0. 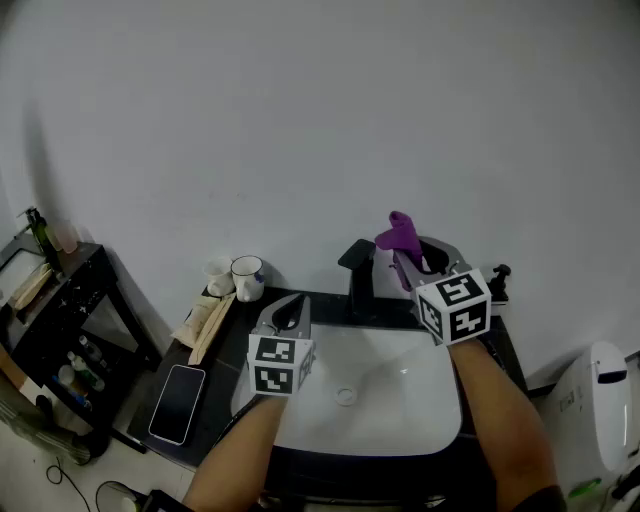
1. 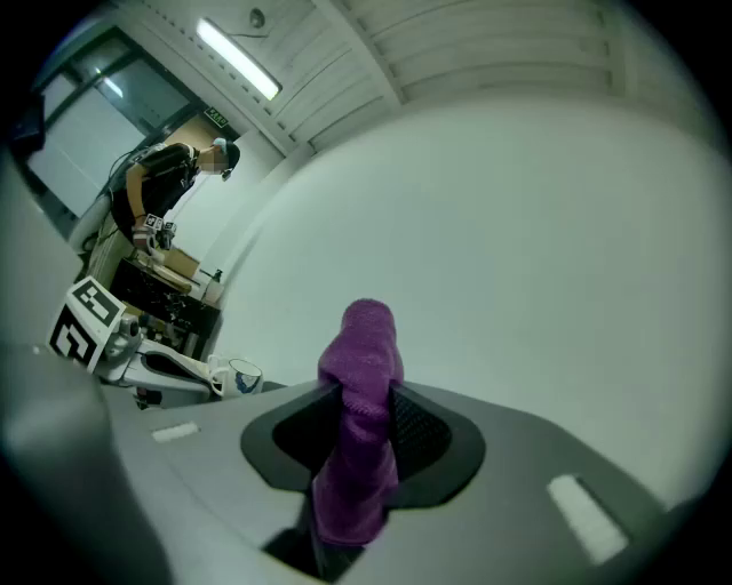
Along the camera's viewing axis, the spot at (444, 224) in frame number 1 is 26.8 cm out.
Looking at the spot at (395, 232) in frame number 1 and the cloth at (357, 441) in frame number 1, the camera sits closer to the cloth at (357, 441) in frame number 1.
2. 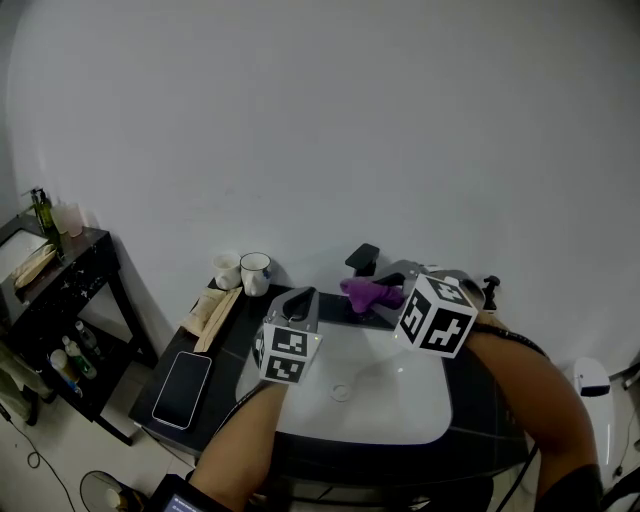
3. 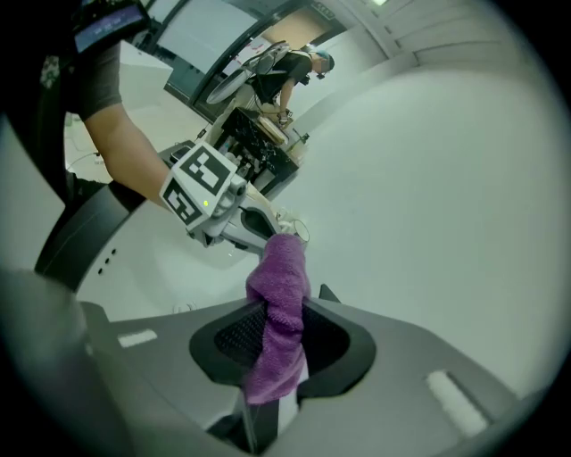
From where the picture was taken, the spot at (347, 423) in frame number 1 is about 8.3 cm away.
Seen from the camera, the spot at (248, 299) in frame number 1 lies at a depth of 57.1 cm.
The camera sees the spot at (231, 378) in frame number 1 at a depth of 27.6 cm.
